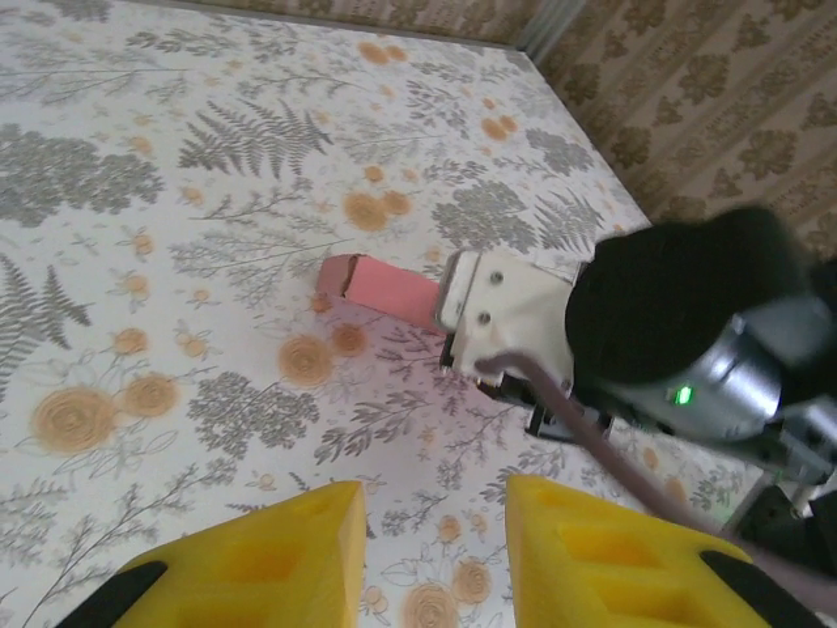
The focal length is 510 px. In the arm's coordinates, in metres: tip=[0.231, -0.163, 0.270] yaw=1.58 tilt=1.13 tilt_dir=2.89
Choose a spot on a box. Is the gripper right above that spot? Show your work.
Box: at (379, 285)
Where the gripper would land: (215, 616)
Offset right in the image: about 0.056 m
Offset up in the image: about 0.195 m
Image right, in the arm's axes = (cos(yaw), sin(yaw)) = (cos(1.58), sin(1.58)) = (-0.009, 1.000)
Image up, in the arm's axes = (-sin(yaw), cos(yaw)) = (-1.000, -0.009)
Move = offset right * image right + offset up * image up = 0.056 * (-0.009, 1.000) + 0.195 * (-1.000, -0.009) = (-0.196, 0.054) m
Target = tip + move = (0.231, -0.163) + (-0.196, 0.054) = (0.035, -0.109) m
Distance to move = sqrt((-0.196)^2 + 0.054^2) = 0.203 m
Lined up (within 0.02 m)? 0.203 >= 0.02, so no
